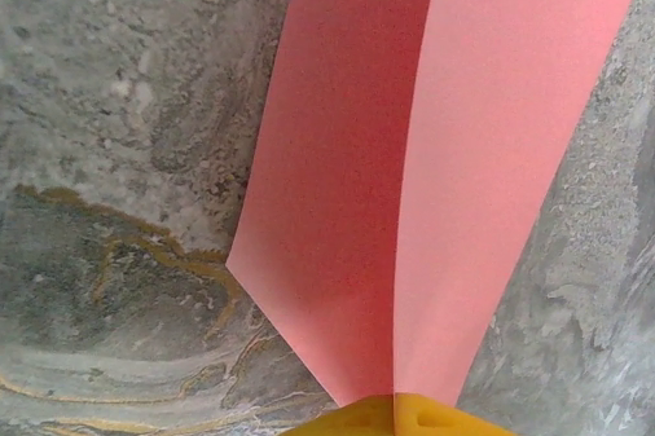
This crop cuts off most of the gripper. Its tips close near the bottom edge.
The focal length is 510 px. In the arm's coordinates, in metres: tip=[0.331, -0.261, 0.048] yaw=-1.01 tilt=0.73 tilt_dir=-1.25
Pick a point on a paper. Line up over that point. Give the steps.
Paper: pixel (443, 51)
Going straight down, the gripper lands at: (342, 373)
Offset right in the image ≈ 0.035 m
Offset up in the image ≈ 0.055 m
Image right, in the arm's axes = (cos(yaw), sin(yaw)) = (cos(-1.01), sin(-1.01)) = (0.532, -0.847)
Image up, in the arm's axes = (-sin(yaw), cos(yaw)) = (0.847, 0.532)
Move = offset right * image right + offset up * image up = 0.035 * (0.532, -0.847) + 0.055 * (0.847, 0.532) = (0.065, 0.000) m
New position = tip + move = (0.331, -0.261) + (0.065, 0.000) = (0.396, -0.261) m
Distance to move = sqrt(0.065^2 + 0.000^2) = 0.065 m
Already lined up (within 0.02 m)? 0.065 >= 0.02, so no
